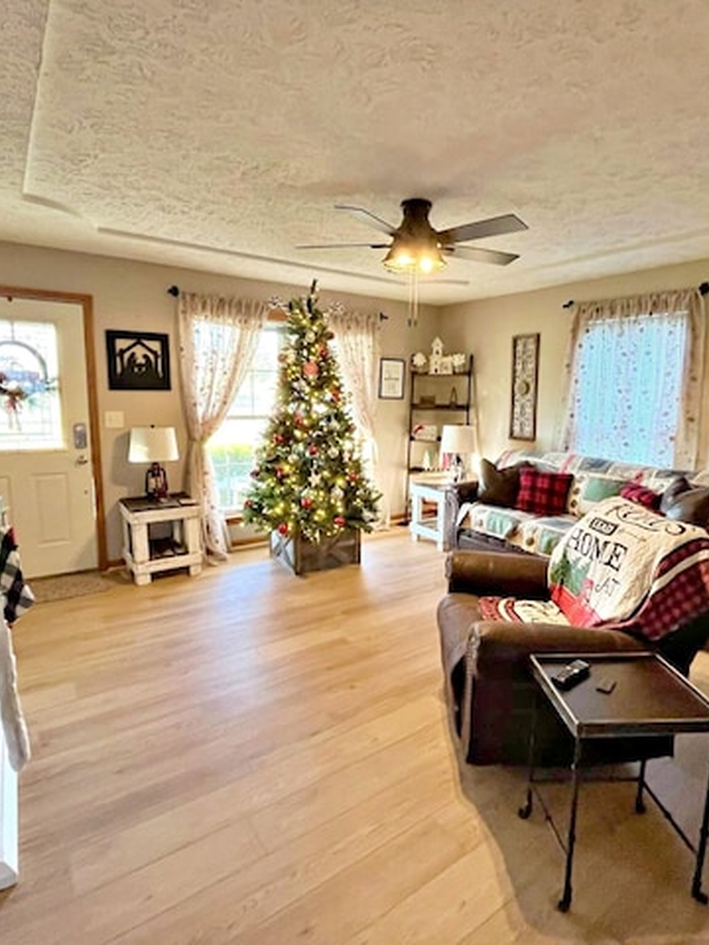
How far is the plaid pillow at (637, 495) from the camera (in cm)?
372.2
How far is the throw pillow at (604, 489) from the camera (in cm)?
409.0
